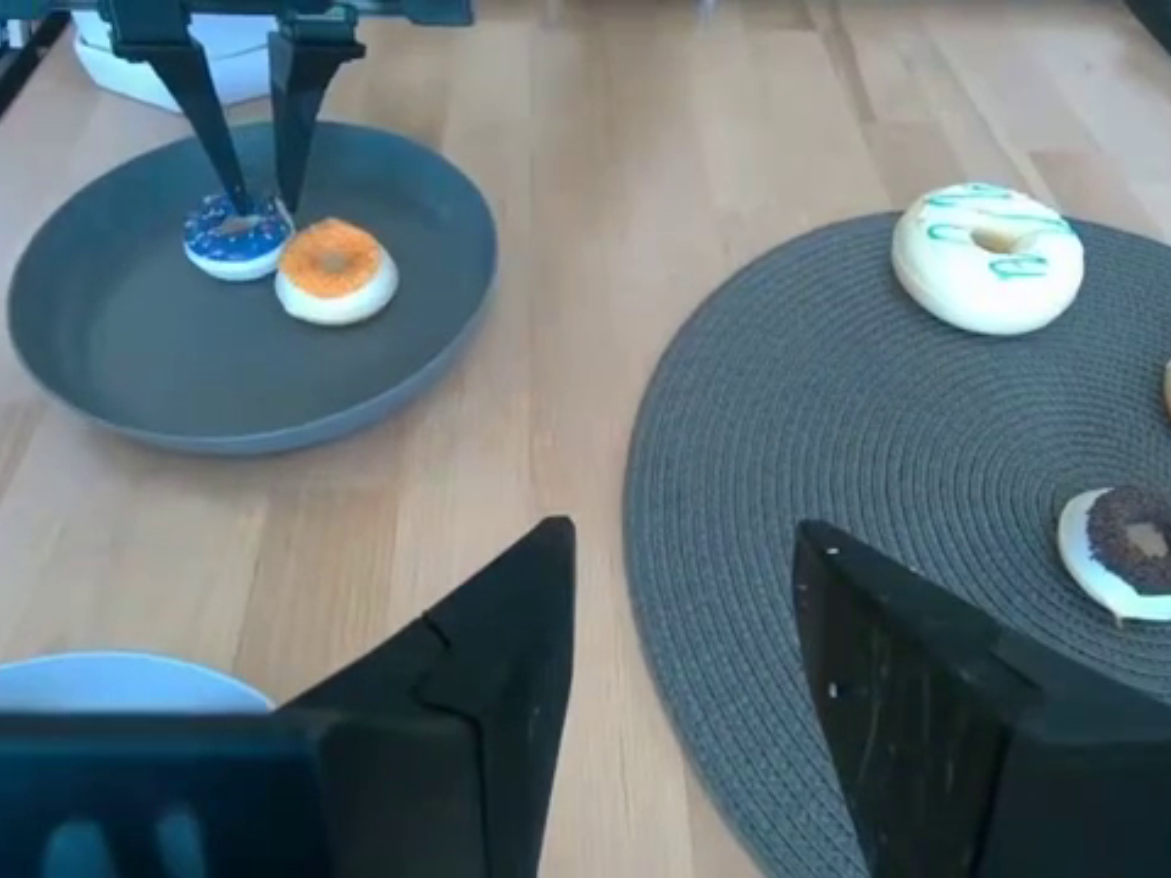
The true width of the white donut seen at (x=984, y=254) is 0.08 metres.
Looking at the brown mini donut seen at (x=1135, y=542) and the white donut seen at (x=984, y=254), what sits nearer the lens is the brown mini donut.
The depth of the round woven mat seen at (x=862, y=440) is 0.32 metres.
